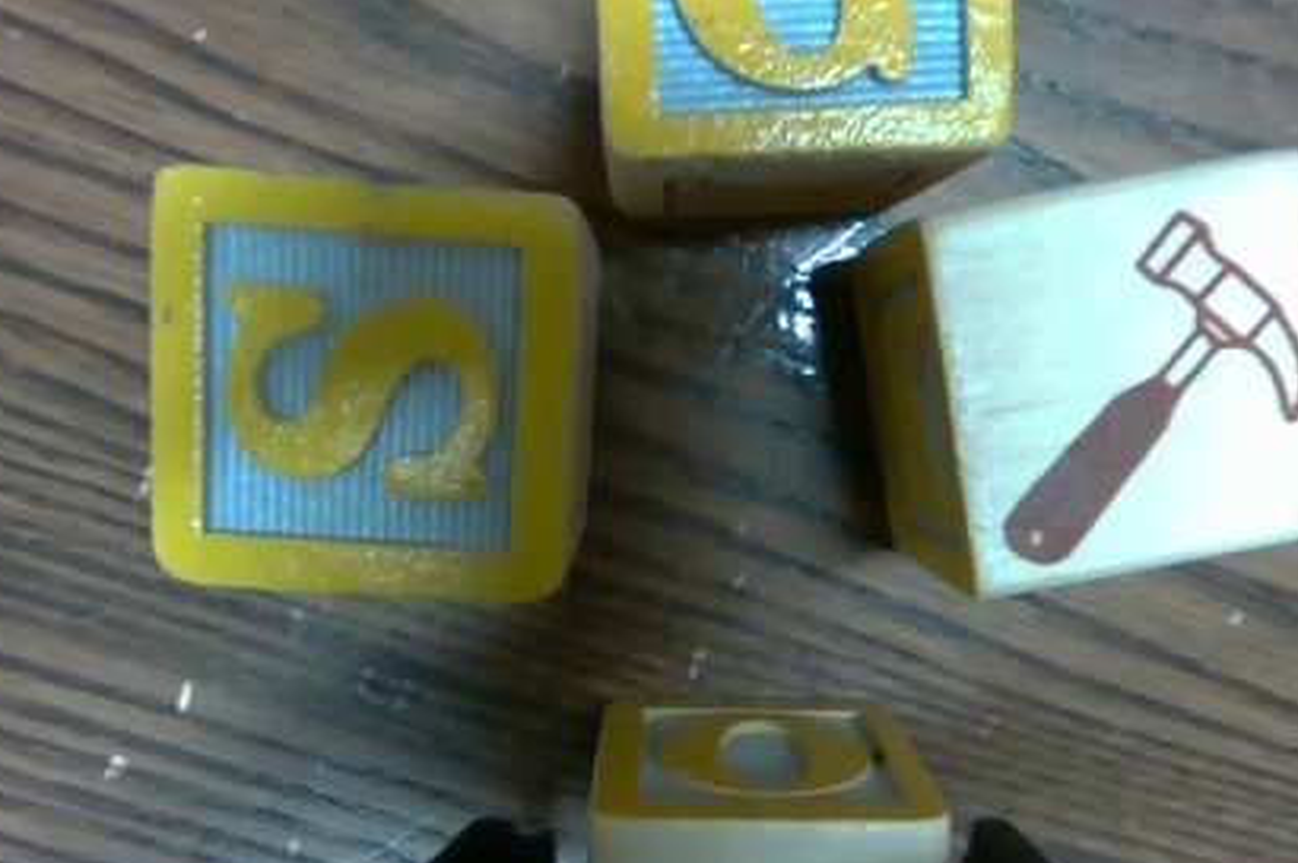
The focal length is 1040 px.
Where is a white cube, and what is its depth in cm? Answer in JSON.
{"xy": [766, 826], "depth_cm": 8.1}
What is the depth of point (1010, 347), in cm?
7.7
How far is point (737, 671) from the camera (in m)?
0.111
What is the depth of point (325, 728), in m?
0.109
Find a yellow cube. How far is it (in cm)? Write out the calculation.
Location: (372, 312)
Endpoints: (154, 374), (588, 397)
Span in pixels = √((588 − 154)² + (397 − 374)²) = 435 px
Physical span ≈ 3.1 cm
Distance from the camera = focal length × physical span ÷ span in pixels = 1040 × 3.1 ÷ 435 = 7.4 cm
